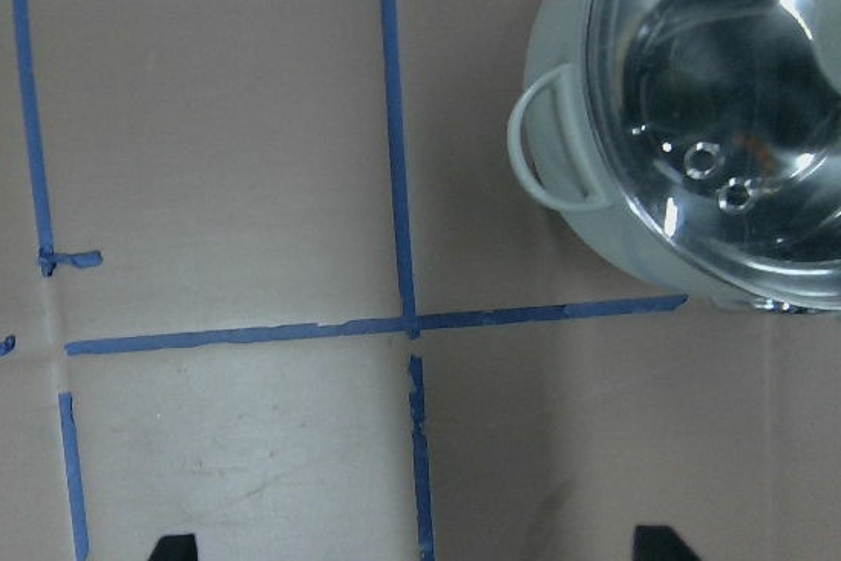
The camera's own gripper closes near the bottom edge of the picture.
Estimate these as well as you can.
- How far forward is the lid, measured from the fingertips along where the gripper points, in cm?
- 26.3 centimetres
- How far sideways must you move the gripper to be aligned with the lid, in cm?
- right by 19.2 centimetres
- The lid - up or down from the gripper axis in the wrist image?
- up
